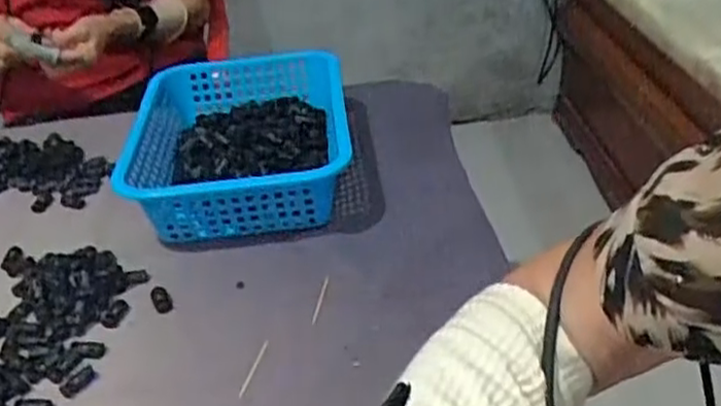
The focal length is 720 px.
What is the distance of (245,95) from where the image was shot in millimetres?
903

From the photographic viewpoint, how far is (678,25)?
121.2 centimetres

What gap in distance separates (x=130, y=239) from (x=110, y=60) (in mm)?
413

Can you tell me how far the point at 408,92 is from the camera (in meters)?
1.015

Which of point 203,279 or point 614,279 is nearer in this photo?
point 614,279

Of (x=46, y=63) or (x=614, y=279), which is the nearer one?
(x=614, y=279)

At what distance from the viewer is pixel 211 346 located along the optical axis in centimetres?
57.9

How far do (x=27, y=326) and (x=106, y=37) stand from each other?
532 millimetres

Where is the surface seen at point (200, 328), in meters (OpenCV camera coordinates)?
(-0.132, 0.103, 0.596)

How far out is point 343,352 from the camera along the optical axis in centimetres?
56.2

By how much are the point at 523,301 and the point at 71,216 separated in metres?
0.582

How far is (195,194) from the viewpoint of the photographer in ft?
2.150

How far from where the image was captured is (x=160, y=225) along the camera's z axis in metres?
0.688

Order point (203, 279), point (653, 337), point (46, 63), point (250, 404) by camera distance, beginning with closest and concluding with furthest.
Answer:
point (653, 337) → point (250, 404) → point (203, 279) → point (46, 63)

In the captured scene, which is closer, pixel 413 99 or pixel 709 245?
pixel 709 245

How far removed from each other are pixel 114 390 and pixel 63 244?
21.3 centimetres

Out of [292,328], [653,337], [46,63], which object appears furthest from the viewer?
[46,63]

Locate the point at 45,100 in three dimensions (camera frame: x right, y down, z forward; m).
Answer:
(-0.470, -0.153, 1.082)

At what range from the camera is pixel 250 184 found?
649 mm

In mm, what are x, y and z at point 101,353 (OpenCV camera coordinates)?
(-209, 121, 584)

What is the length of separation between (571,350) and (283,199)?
16.19 inches

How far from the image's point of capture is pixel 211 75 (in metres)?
0.886

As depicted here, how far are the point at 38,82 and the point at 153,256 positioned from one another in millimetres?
487
